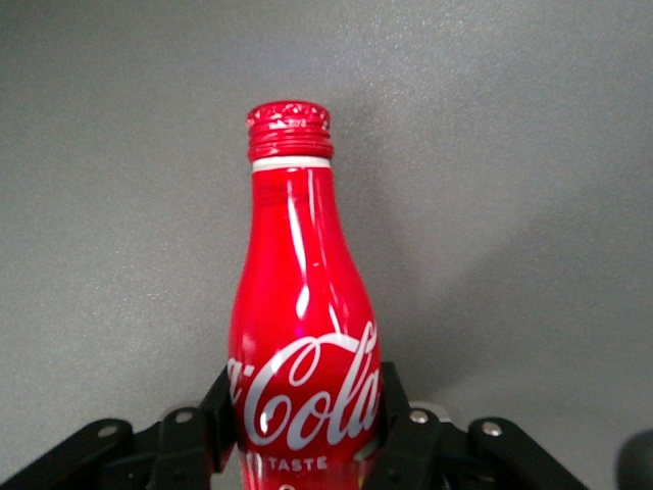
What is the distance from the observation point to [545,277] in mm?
156

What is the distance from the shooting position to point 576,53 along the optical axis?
0.15 m

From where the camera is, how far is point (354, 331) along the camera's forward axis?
10.9 cm

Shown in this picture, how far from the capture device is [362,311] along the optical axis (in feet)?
0.37

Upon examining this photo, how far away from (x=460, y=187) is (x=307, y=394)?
0.10 m

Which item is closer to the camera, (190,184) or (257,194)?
(257,194)

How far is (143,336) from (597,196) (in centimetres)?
19.4

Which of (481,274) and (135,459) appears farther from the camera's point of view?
(481,274)

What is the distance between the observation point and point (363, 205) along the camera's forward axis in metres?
0.16

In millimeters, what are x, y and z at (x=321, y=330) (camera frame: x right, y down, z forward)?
(-2, 23, 105)

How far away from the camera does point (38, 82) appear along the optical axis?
6.43 inches

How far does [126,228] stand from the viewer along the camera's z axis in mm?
165

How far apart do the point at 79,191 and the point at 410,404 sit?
0.16 m

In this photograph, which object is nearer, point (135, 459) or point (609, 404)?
point (135, 459)

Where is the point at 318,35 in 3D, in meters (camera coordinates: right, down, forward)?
(-0.005, -0.084, 0.156)

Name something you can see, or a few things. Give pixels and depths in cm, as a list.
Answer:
- bottle (301, 337): 10.4 cm

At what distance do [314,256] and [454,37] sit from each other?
0.11 metres

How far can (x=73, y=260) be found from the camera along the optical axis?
0.547ft
